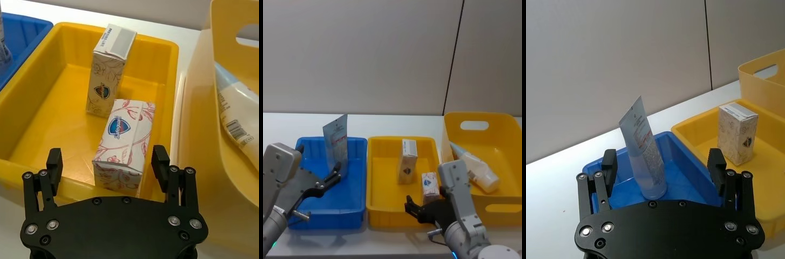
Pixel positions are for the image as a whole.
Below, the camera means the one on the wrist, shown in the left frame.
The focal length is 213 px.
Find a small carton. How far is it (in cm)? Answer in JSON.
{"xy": [123, 143], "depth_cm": 14.4}
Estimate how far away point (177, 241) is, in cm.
9.7
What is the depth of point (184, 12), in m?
0.447
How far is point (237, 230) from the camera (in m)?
0.152
